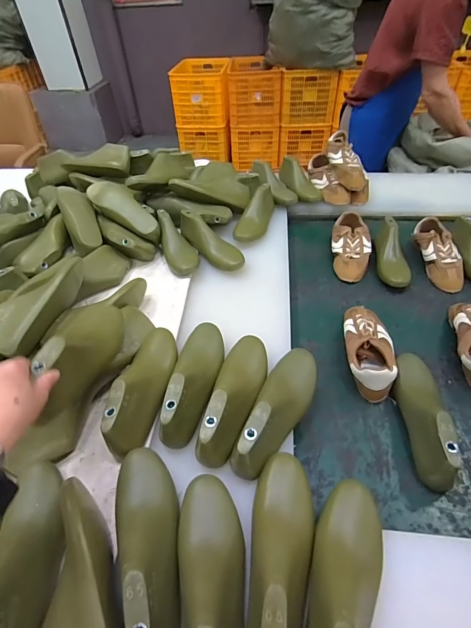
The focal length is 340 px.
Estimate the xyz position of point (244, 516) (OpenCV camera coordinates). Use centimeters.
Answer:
(1.3, 27.9, 46.6)

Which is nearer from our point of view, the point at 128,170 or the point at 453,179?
the point at 128,170

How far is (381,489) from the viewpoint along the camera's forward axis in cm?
52.3

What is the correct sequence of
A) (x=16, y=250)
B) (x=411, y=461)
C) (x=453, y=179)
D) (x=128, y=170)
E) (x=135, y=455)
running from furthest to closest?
(x=453, y=179), (x=128, y=170), (x=16, y=250), (x=411, y=461), (x=135, y=455)

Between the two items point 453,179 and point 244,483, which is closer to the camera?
point 244,483

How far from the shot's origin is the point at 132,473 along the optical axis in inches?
18.82

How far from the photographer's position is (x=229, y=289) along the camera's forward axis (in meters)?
0.772

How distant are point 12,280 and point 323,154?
0.971m

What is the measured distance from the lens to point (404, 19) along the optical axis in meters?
1.104

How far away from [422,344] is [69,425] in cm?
69.0

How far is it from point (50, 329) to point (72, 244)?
1.067 feet

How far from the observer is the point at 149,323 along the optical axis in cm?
69.1

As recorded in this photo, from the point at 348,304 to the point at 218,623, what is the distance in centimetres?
63.6

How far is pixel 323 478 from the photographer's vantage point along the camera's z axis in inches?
21.00

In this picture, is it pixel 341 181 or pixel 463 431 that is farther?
pixel 341 181

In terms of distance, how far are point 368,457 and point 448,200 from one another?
40.29 inches

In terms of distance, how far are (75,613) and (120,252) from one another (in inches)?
26.86

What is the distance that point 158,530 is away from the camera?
40.9 centimetres

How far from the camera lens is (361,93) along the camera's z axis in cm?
131.2

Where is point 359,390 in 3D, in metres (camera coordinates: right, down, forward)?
(0.231, 0.142, 0.632)

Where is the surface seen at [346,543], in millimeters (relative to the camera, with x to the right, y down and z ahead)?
(131, 271, 401)

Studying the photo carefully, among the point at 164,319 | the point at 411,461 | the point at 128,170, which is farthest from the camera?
the point at 128,170

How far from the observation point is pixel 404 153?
1370mm
